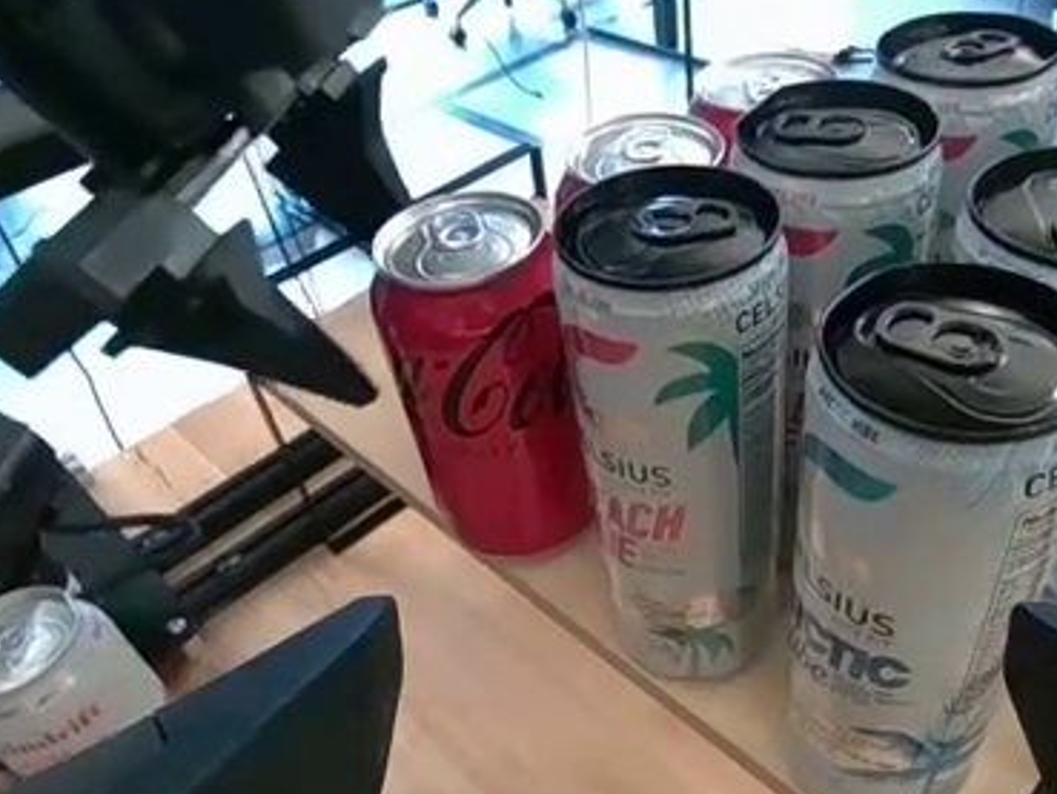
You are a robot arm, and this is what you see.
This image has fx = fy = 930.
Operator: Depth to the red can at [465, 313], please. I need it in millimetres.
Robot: 278 millimetres.
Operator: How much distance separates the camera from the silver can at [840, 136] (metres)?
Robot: Around 0.244 metres.
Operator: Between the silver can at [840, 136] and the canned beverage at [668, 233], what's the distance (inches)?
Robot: Estimated: 2.4 inches.
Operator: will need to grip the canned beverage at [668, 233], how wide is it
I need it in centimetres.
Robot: Best guess: 5.1 centimetres.
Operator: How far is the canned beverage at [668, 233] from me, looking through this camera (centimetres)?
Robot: About 21.8 centimetres.
